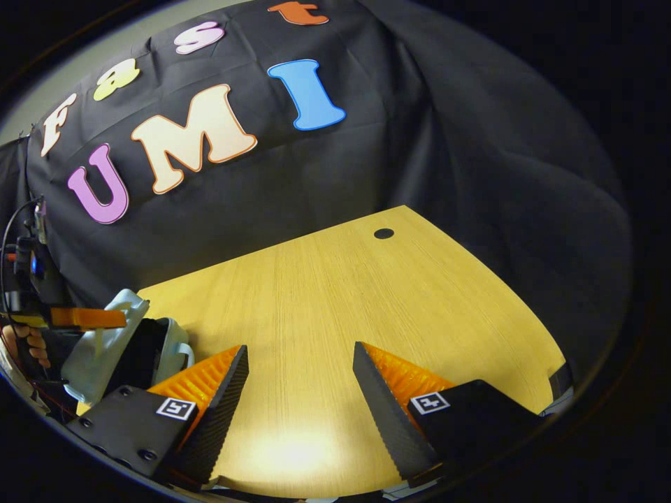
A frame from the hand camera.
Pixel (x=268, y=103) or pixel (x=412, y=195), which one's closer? pixel (x=268, y=103)
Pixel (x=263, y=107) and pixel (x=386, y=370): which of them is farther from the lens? pixel (x=263, y=107)
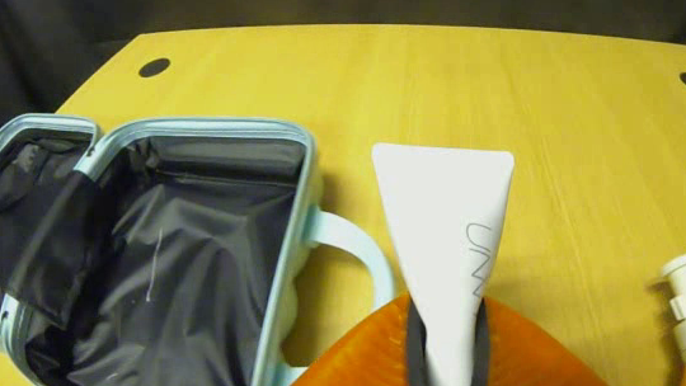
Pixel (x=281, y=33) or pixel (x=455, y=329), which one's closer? pixel (x=455, y=329)
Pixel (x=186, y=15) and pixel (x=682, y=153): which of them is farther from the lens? pixel (x=186, y=15)
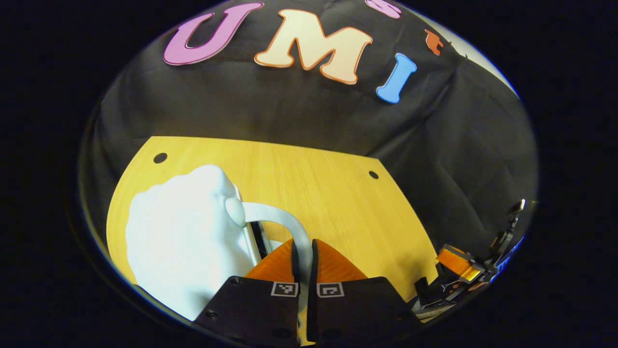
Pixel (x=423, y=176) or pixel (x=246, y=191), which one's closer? pixel (x=246, y=191)
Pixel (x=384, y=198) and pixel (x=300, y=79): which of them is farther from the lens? pixel (x=384, y=198)
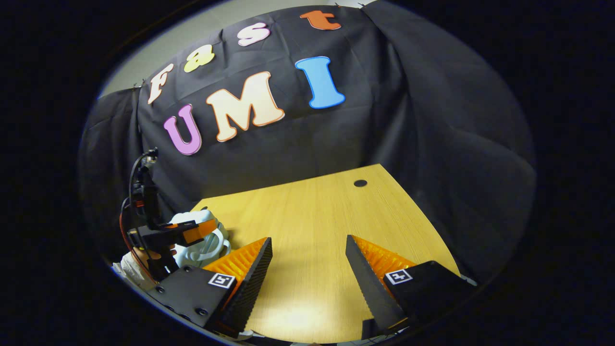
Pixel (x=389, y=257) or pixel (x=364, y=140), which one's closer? pixel (x=389, y=257)
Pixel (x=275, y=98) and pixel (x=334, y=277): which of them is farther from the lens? pixel (x=275, y=98)
